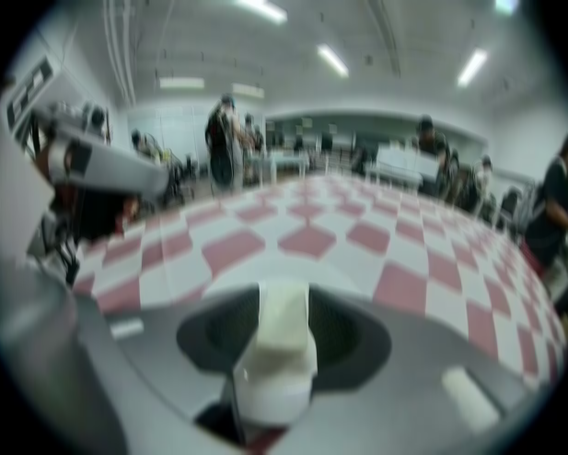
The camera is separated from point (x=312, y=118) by 4.8 m.
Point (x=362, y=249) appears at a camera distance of 0.2 m.
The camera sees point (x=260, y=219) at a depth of 0.3 m.
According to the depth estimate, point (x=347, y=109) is 3.1 m from the camera.
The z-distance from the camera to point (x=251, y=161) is 1.8 m.
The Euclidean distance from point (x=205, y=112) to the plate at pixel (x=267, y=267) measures 5.9 m.
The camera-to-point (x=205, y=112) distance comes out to 3.5 m.
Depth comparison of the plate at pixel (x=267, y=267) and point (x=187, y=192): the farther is point (x=187, y=192).
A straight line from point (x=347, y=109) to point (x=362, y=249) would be 4.9 m long.
